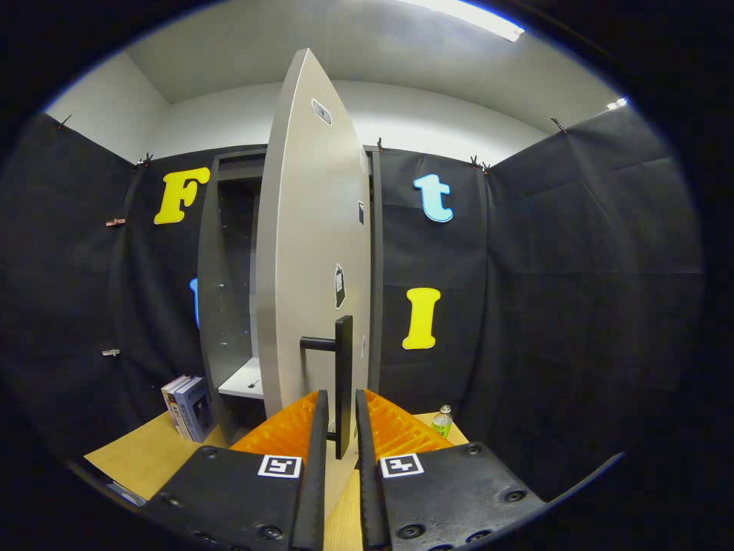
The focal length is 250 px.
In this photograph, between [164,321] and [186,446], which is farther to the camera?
[164,321]

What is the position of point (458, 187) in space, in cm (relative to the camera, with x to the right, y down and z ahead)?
(48.7, -53.1, 118.5)

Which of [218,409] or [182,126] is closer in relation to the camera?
[218,409]

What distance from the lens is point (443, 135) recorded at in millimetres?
1212

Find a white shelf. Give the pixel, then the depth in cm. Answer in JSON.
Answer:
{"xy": [242, 379], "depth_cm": 52.3}

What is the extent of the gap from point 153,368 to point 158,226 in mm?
778

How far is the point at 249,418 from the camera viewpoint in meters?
0.586

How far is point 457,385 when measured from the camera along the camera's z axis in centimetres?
117.8

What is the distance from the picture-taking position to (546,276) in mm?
833

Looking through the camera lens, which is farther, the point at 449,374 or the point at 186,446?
the point at 449,374

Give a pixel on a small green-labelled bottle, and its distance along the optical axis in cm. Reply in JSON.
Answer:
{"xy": [443, 420], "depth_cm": 62.4}

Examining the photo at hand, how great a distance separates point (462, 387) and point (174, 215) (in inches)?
69.36

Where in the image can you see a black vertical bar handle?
(343, 368)

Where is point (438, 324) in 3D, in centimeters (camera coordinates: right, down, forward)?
(34.6, 26.6, 114.8)

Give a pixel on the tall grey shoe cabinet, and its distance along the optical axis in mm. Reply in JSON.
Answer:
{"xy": [214, 291], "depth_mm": 497}

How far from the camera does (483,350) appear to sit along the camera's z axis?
1.151 m

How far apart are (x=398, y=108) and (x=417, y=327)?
141.6cm

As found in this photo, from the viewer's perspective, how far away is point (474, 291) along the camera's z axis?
3.884 feet

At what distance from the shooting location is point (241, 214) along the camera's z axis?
661 mm

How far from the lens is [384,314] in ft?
3.581

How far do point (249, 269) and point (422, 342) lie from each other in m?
0.847
